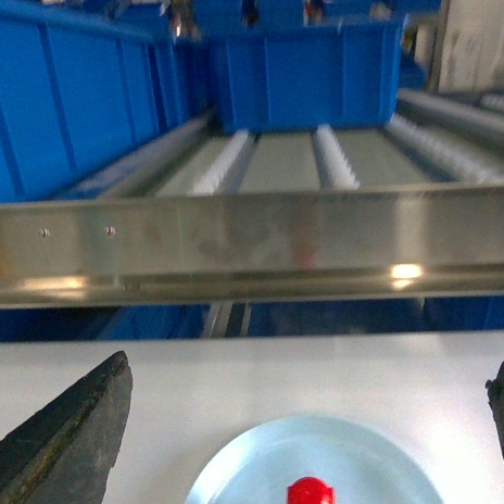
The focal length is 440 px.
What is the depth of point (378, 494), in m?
0.316
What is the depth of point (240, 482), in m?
0.330
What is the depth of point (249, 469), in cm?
33.8
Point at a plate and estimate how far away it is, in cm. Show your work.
Position in the image: (378, 483)
Edge pixels: (204, 468), (419, 468)
Apparent span = 419 - 204 = 215 px
True span ≈ 15.8 cm
Depth = focal length × true span / apparent span = 440 × 15.8 / 215 = 32.3 cm
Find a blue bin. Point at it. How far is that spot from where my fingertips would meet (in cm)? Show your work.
Where the fingertips would meet: pixel (309, 368), depth ≈ 10.1 cm
Blue bin: pixel (344, 75), depth ≈ 78.1 cm
Ahead = object depth - fingertip depth = 78.1 - 10.1 = 68.0 cm
Right of the fingertips ≈ 12.6 cm
Down from the fingertips ≈ -37.5 cm
Distance = √(ahead² + right² + down²) = √(68.0² + 12.6² + (-37.5)²) = 78.7 cm
